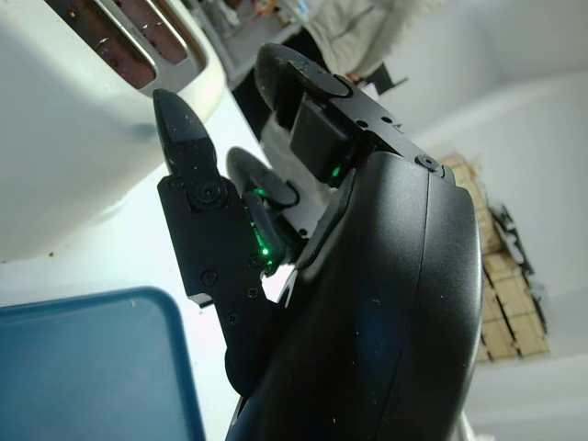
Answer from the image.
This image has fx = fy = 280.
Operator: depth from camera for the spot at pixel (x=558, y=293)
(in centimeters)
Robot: Around 260 cm.
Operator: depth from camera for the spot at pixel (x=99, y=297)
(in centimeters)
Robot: Around 21 cm.
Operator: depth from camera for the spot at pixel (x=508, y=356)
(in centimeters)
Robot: Around 249 cm.
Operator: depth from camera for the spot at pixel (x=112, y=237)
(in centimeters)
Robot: Around 25 cm.
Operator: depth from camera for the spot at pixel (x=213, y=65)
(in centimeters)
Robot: Around 17 cm.
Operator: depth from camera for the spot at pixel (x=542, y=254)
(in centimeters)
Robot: Around 261 cm.
